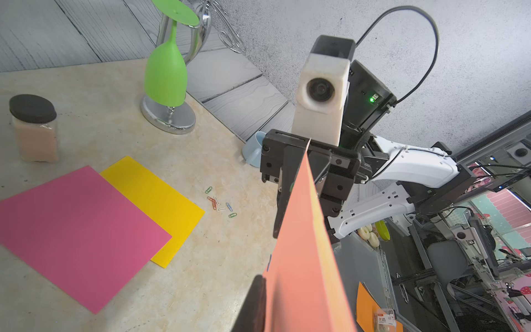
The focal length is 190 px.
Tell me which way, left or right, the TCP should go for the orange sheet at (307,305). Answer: right
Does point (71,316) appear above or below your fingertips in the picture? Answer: below
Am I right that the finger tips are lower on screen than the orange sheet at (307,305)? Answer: no
